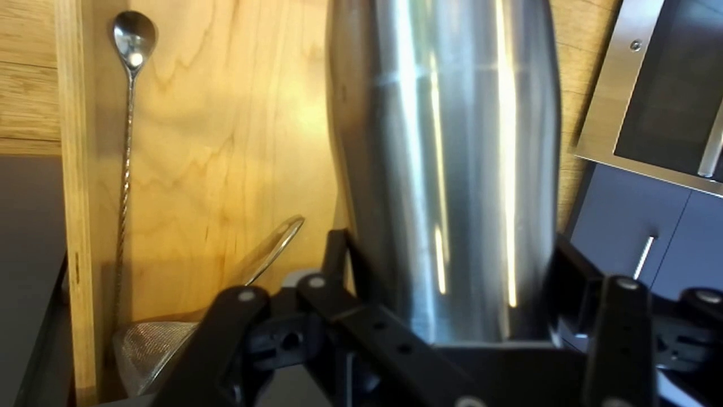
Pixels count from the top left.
Report the point-to-point distance between the point at (372,217) and the cup at (452,141). Roughly is fine. Don't use digits.
Answer:
thirty-four millimetres
Please determine how far apart the long twisted spoon at (134,39) and the point at (700,168) are. Roughly is fine. Don't use digits.
Answer:
one thousand three hundred twenty millimetres
Where along the depth axis is the point at (623,188), counting from the camera? Roughly is fine. Don't use digits.
Answer:
one thousand three hundred sixteen millimetres
